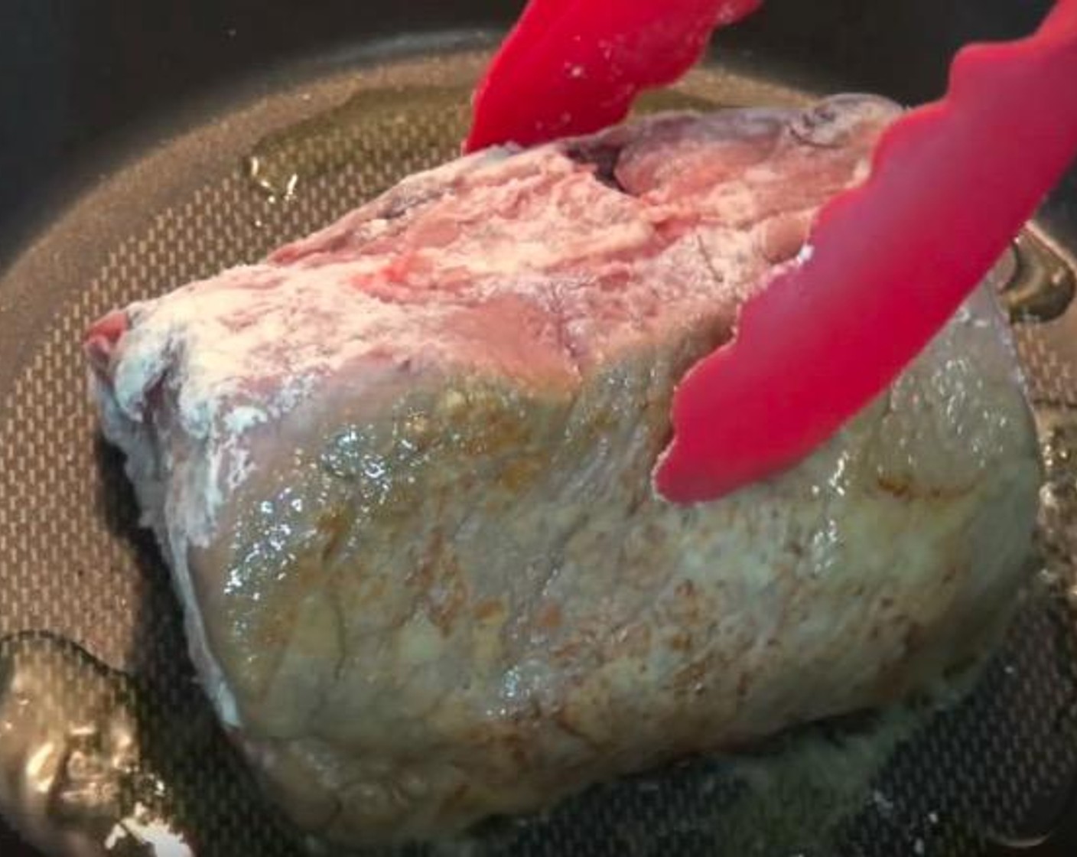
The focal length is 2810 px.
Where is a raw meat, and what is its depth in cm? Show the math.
Pixel: (520, 477)
Edge pixels: (145, 516), (1031, 432)
Span in the image = √((1031 − 145)² + (516 − 432)²) = 890 px
True span ≈ 15.5 cm
Distance from the camera = focal length × true span / span in the image = 2810 × 15.5 / 890 = 48.9 cm
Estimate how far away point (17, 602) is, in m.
0.549
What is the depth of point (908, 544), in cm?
50.3
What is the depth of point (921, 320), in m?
0.448
